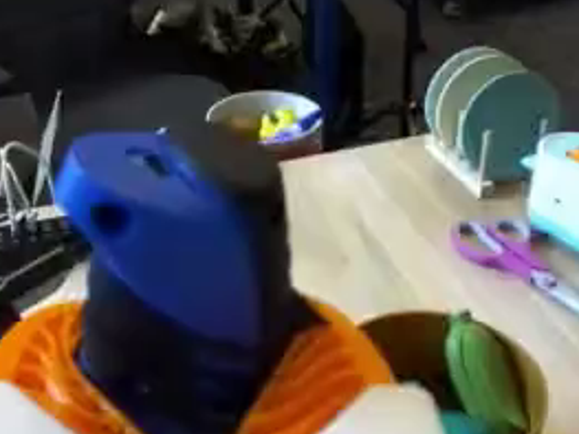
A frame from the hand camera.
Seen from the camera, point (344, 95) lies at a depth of 223 cm.
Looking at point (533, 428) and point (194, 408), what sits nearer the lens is point (194, 408).
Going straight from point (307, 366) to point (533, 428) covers 42 cm.
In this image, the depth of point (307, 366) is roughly 15 cm.
